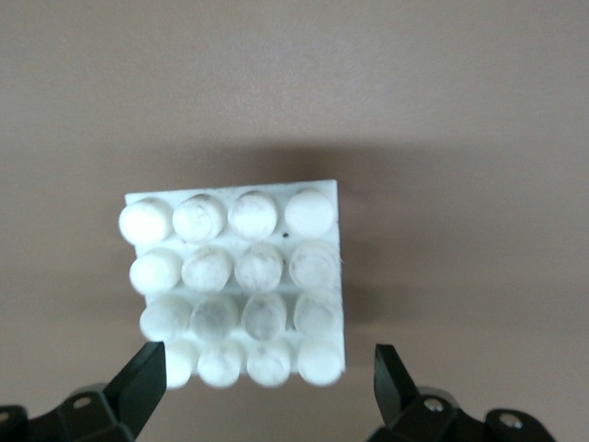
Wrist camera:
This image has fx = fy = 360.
Give me the range from the camera to the spot at pixel column 498, row 194. Use centimeters. Reply in plain English.
20.6 cm or so.
farther from camera: the spot at pixel column 384, row 28 than the spot at pixel column 525, row 295? True or false?
false
From this vantage point, how far off is the spot at pixel column 79, row 121? Use centimeters. Reply in plain English.
The spot at pixel column 79, row 121 sits about 21.2 cm away.
Looking at this photo, what's the depth of the spot at pixel column 456, row 223? Use centimeters. Reply in plain English.
Somewhere near 21.2 cm.
How far is the spot at pixel column 454, row 230 located from the spot at pixel column 525, row 295? Use centimeters. Reply in plain English.
Roughly 6.3 cm.
Tell me the distance from the camera to the spot at pixel column 454, row 230. Use centimeters. Reply in plain English.
That's 21.3 cm.
Distance from camera to the spot at pixel column 206, row 79: does it exceed 50 cm? True or false?
false
